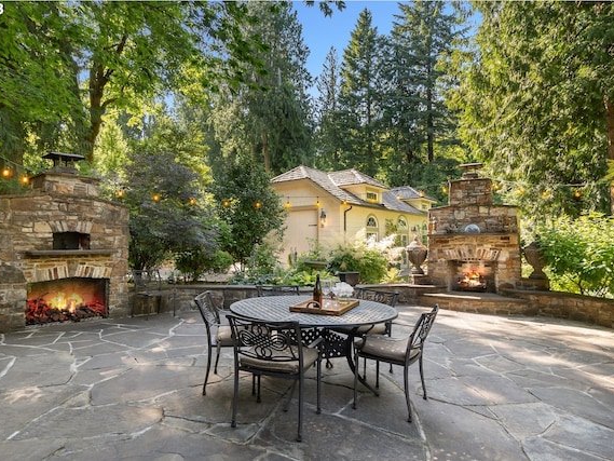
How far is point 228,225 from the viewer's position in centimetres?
965

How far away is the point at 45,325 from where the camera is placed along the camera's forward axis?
17.9 ft

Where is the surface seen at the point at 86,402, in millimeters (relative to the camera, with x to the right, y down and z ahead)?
(-1854, 1442, 2868)

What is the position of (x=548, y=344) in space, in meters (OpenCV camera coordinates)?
(3.38, 1.60, 4.91)

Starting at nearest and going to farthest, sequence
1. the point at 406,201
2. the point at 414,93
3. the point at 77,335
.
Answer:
1. the point at 77,335
2. the point at 406,201
3. the point at 414,93

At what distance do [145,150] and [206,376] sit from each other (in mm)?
7164

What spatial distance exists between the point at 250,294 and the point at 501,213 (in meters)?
5.70

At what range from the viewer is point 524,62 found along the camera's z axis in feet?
27.7

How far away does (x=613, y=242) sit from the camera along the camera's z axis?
579cm

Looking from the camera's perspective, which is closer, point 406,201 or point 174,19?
point 174,19

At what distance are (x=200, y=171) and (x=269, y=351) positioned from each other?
10852 mm

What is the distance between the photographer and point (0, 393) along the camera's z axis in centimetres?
298

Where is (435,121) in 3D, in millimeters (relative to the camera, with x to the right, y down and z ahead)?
(8830, -7522, 24037)

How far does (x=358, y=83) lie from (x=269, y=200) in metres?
18.0

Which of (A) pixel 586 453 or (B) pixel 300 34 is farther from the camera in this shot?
(B) pixel 300 34

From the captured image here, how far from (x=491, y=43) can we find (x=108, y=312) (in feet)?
35.6

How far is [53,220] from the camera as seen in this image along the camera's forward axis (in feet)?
17.9

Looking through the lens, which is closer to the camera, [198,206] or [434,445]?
[434,445]

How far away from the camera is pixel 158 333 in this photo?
521cm

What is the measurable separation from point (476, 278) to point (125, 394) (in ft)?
24.7

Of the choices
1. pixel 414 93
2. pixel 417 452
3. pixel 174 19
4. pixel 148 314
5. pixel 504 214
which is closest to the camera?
pixel 417 452

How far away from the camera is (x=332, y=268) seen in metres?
9.35

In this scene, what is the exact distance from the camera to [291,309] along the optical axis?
335 centimetres
